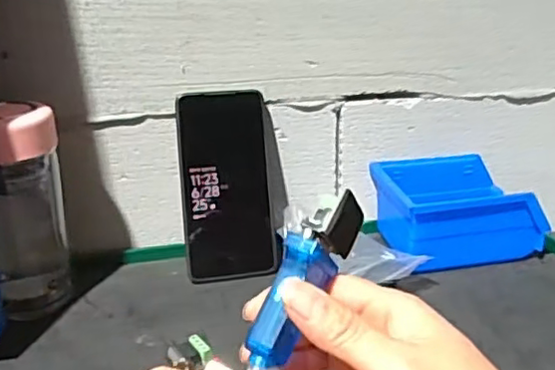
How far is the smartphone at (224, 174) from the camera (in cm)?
52.8
